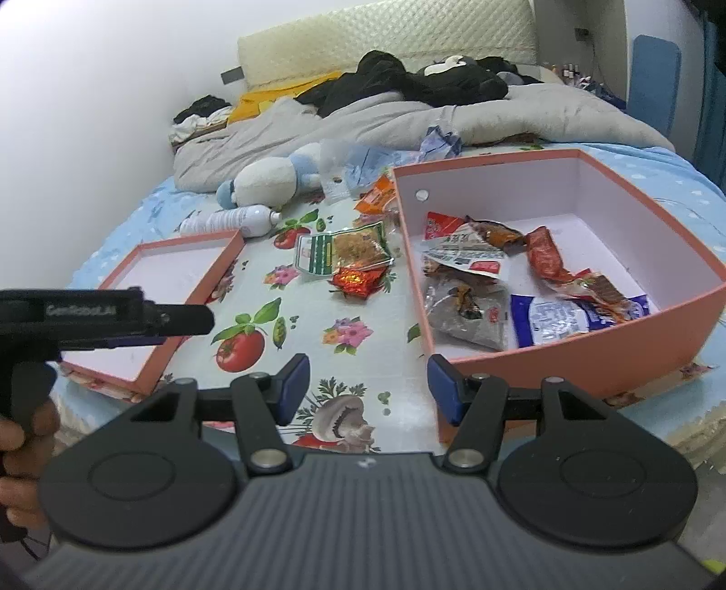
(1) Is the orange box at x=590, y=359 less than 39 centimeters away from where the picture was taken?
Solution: Yep.
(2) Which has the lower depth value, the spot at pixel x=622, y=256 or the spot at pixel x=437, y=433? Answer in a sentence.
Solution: When the spot at pixel x=622, y=256 and the spot at pixel x=437, y=433 are compared by distance to the camera, the closer is the spot at pixel x=437, y=433.
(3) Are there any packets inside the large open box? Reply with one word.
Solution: Yes
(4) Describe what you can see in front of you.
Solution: A surface printed with vegetables and flowers holds an open orange-pink box with several shiny packets inside, a shallow matching box or lid, and a few loose packets. Behind it is a bed with a grey blanket, dark clothing and a pale quilted headboard. Black gripper parts fill the bottom of the view, and a hand holds a black handle at the left.
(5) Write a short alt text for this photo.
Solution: A black gripper faces a patterned surface with an open box of colourful packets, with a bed behind it.
